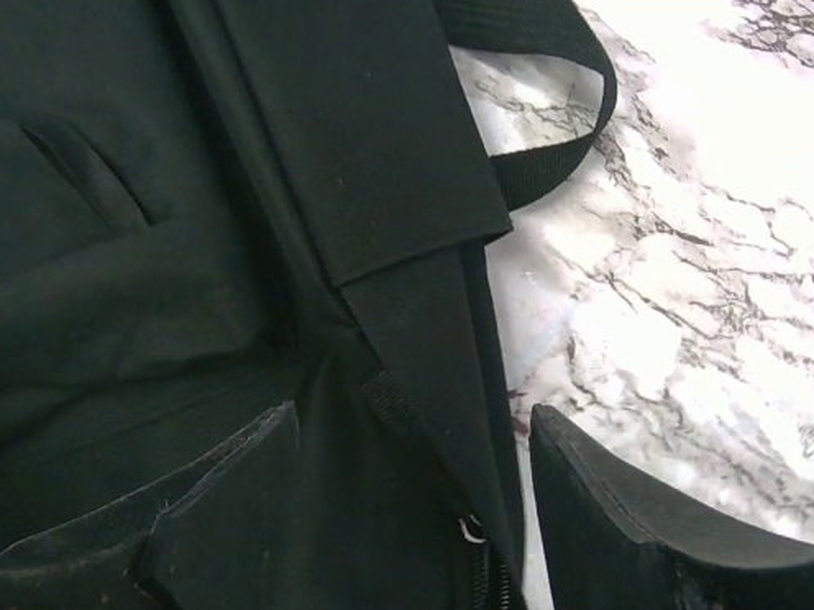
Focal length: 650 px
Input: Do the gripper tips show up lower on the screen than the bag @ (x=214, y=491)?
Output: No.
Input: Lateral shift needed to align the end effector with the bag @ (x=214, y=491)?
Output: It's 0.027 meters to the left.
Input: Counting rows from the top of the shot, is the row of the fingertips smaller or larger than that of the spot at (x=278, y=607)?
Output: The row number is smaller for the fingertips.
